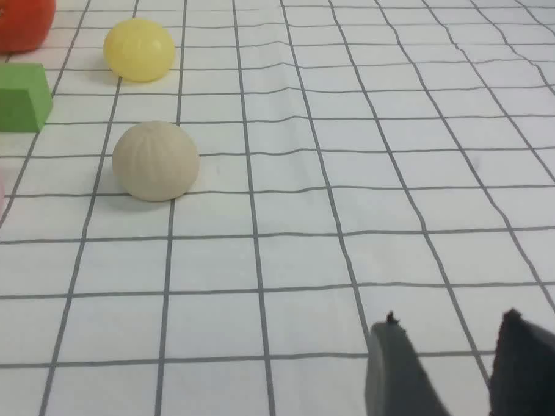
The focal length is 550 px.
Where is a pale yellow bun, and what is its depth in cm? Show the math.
Position in the image: (139, 49)
Opposite edges: (103, 50), (176, 50)
Size in pixels = 176 - 103 = 73 px
Actual size ≈ 5.6 cm
Depth = focal length · actual size / size in pixels = 550 · 5.6 / 73 = 42.2 cm
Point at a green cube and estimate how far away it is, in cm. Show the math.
Position in the image: (14, 97)
Opposite edges: (14, 63), (14, 132)
Size in pixels = 132 - 63 = 69 px
Actual size ≈ 4.7 cm
Depth = focal length · actual size / size in pixels = 550 · 4.7 / 69 = 37.5 cm
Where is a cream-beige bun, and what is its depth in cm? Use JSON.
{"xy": [156, 161], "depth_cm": 31.3}
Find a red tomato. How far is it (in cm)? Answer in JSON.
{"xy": [10, 21], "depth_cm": 43.9}
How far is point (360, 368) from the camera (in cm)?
24.8
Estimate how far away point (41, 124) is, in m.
0.39
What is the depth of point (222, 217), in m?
0.32
